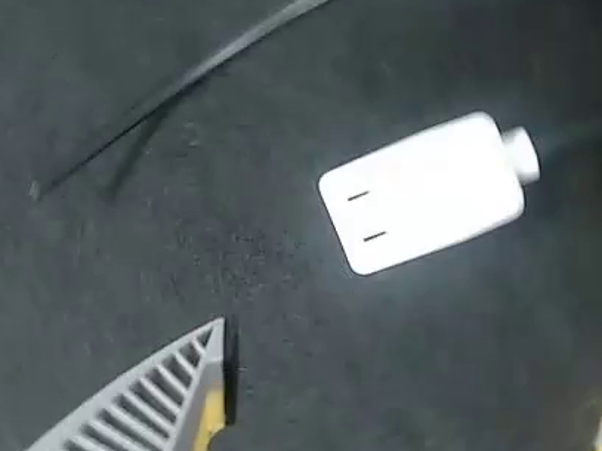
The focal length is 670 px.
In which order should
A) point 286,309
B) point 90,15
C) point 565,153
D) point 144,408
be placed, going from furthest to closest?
point 90,15 → point 286,309 → point 565,153 → point 144,408

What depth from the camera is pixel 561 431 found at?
18.9cm

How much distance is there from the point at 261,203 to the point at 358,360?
58 mm

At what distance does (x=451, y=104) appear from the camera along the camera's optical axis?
7.75 inches

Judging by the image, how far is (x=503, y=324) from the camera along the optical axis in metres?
0.193

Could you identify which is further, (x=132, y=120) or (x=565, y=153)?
(x=132, y=120)

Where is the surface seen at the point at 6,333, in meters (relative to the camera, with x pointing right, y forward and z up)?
(-0.110, 0.248, -0.041)

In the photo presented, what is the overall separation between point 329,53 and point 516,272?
8.5 cm

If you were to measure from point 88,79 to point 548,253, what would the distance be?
161 millimetres

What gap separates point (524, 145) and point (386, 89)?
4.4cm

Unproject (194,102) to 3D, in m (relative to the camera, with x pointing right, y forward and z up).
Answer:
(-0.035, 0.222, 0.041)

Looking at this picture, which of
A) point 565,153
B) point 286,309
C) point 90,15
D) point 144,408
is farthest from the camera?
point 90,15

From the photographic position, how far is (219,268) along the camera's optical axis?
22.0 centimetres

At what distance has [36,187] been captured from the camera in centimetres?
24.1

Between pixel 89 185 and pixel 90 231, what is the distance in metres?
0.016

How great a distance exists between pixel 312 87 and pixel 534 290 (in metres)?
0.088

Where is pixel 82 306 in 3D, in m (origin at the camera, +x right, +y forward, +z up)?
(-0.078, 0.237, -0.029)

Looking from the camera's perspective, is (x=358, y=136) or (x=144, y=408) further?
(x=358, y=136)

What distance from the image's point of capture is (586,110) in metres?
0.187

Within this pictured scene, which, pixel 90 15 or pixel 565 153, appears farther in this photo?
pixel 90 15

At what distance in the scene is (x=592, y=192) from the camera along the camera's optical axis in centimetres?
18.6

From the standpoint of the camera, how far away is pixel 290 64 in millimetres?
212

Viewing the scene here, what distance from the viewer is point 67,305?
0.783 ft
